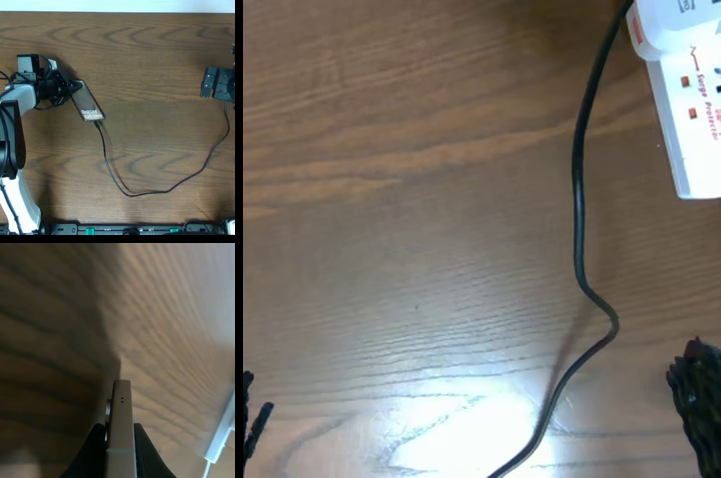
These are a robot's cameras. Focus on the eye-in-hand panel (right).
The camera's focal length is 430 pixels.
How far must I translate sideways so my jaws align with the socket at (715, 107)? Use cm.

Roughly 18.1 cm right.

After a 10 cm push forward along its pointing axis, is the end effector still shy of the socket at (715, 107)?

Yes

